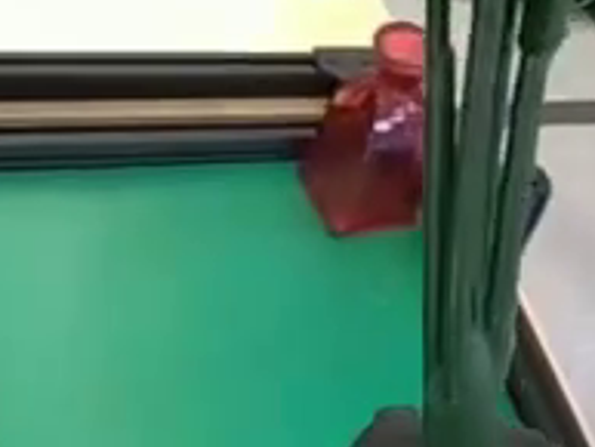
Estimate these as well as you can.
What's the z-distance of the point at x=279, y=106 from the camera? Report lengths in millimetres.
593 millimeters
Camera-to-point at x=137, y=171 range? Report lengths in millimetres.
553 millimeters
Who's closer to the camera, the point at x=578, y=47 or the point at x=214, y=319?
the point at x=214, y=319
How far is the point at x=87, y=278 from where the picture was taken? Report lengths in millimetres.
496 millimeters
Tell me the distance from the camera to the point at x=343, y=149. Report lengths in millimetres.
542 millimeters
From this vantage point, how far off is the point at x=393, y=389? Report lengths in millimetres.
487 millimeters
